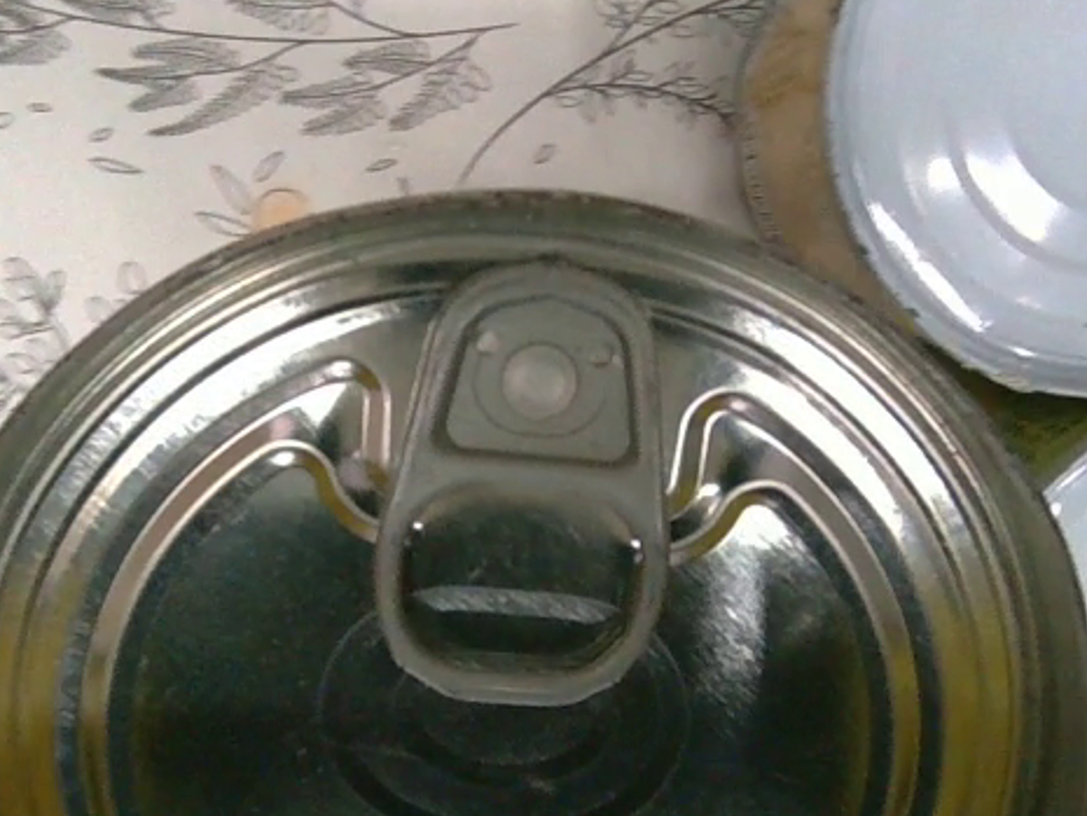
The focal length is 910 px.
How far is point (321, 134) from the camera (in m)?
0.169
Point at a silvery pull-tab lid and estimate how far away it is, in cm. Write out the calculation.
Position in the image: (538, 393)
Endpoints: (521, 265), (521, 702)
Span in pixels = 702 - 265 = 437 px
Actual span ≈ 3.2 cm
Distance from the camera = focal length × actual span / span in pixels = 910 × 3.2 / 437 = 6.7 cm
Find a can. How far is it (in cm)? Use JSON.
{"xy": [487, 581], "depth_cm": 6.6}
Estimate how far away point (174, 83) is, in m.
0.168
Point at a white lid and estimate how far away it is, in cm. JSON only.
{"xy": [1036, 199], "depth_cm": 10.6}
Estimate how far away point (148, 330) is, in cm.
7.0
